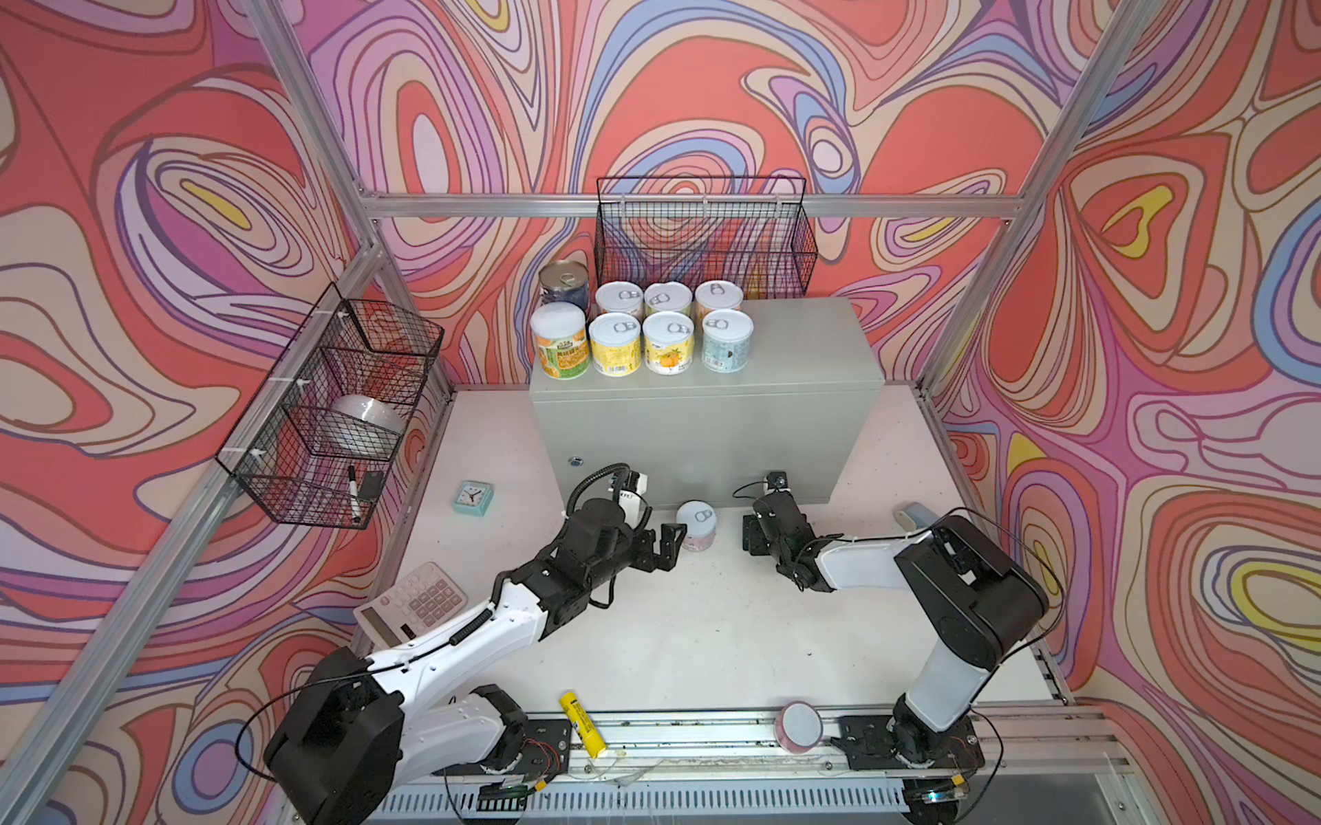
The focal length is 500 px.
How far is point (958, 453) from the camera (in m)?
1.17
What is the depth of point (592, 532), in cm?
60.2
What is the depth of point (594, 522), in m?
0.62
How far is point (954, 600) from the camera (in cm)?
48.6
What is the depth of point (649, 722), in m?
0.78
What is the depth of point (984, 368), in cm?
106.7
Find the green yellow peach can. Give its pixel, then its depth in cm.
(563, 361), 72.8 cm
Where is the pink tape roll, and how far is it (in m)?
(799, 727), 0.726 m
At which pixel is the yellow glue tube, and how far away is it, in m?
(578, 715), 0.758 m
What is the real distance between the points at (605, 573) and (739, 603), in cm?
32.9
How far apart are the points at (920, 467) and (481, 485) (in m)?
0.93
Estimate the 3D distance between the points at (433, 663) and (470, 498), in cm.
57.0
